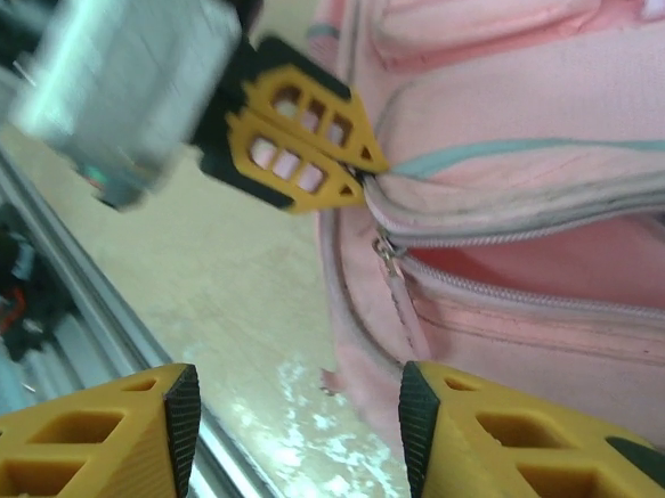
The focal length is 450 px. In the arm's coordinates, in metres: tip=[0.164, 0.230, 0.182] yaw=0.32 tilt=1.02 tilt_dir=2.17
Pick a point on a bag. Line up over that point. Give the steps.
Bag: at (567, 67)
Where the gripper would land: (436, 431)
Offset right in the picture ≈ 0.088 m
Offset up in the picture ≈ 0.134 m
Picture right, in the arm's axes = (cos(yaw), sin(yaw)) = (cos(0.32), sin(0.32)) = (0.949, 0.315)
Picture up, in the arm's axes = (-sin(yaw), cos(yaw)) = (-0.315, 0.949)
Move = offset right * picture right + offset up * picture up = 0.088 * (0.949, 0.315) + 0.134 * (-0.315, 0.949) = (0.041, 0.155) m
Target = tip + move = (0.164, 0.230) + (0.041, 0.155) = (0.205, 0.385) m
Distance to move = sqrt(0.041^2 + 0.155^2) = 0.160 m
Lined up already (within 0.02 m)? 0.160 >= 0.02, so no
